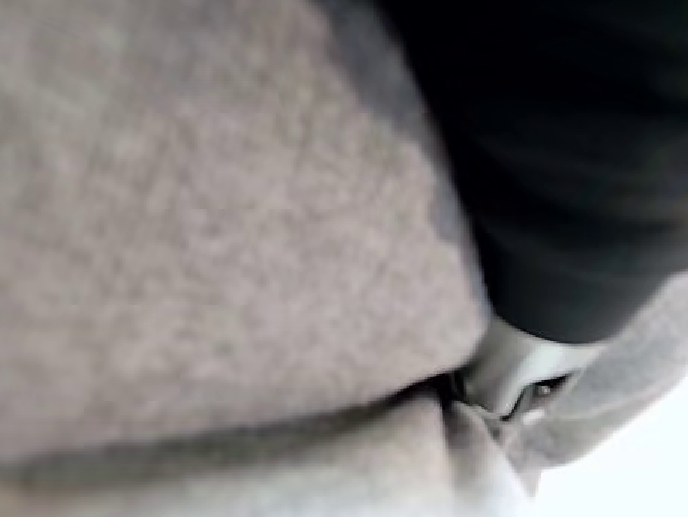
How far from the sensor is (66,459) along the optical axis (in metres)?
0.07

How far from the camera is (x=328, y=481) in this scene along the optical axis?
7.5 centimetres

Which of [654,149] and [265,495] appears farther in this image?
[265,495]

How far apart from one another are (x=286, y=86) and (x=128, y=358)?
0.04 m

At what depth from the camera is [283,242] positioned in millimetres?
67

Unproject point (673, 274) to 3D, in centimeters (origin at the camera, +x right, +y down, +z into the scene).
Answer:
(4.6, 0.2, 6.0)

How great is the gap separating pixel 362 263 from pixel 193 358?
2.9 cm

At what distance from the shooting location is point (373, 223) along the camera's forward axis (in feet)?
0.23

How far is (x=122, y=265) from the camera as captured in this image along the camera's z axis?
60 millimetres

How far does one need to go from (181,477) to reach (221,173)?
47 mm

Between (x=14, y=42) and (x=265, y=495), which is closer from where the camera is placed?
(x=14, y=42)

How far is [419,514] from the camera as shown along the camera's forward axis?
0.238ft

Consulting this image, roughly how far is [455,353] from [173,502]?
0.05 meters

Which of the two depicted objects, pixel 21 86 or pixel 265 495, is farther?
pixel 265 495

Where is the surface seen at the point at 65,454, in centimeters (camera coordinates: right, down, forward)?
(-3.9, 2.8, 6.7)

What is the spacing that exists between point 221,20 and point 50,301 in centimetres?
4.0

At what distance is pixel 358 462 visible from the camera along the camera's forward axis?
0.07 meters

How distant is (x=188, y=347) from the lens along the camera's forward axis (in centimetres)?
6.7

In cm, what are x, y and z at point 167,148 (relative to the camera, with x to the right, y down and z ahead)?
(-2.1, -1.3, 5.8)

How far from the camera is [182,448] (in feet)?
0.24

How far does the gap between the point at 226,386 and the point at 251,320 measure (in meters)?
0.01
